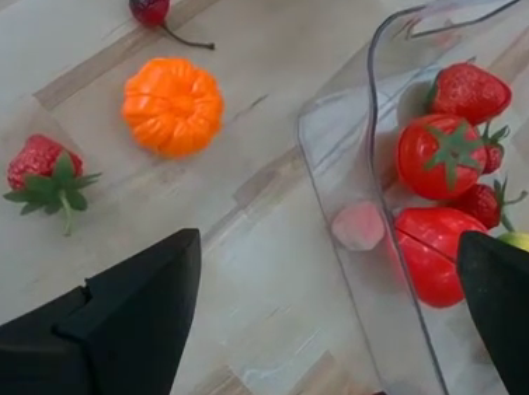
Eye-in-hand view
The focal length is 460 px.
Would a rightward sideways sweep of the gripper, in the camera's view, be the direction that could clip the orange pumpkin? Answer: no
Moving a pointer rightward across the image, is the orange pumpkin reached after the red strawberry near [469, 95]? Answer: no
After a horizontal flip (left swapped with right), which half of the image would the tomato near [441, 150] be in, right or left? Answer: left
